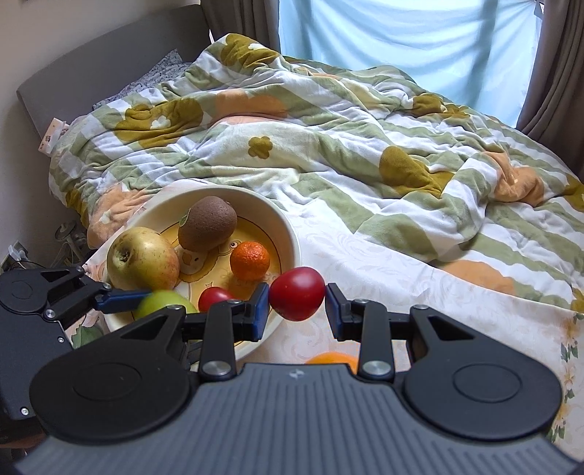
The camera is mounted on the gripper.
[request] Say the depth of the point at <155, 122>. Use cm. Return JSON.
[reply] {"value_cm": 79.1}
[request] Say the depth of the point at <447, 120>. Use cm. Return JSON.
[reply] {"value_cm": 75.5}
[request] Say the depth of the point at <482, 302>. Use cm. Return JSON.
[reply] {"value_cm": 22.2}
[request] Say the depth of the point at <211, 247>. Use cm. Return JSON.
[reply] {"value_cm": 25.5}
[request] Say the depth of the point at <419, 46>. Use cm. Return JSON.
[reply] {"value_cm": 97.1}
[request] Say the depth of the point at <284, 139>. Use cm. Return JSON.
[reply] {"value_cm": 65.2}
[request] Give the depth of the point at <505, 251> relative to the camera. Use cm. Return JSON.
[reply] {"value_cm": 45.7}
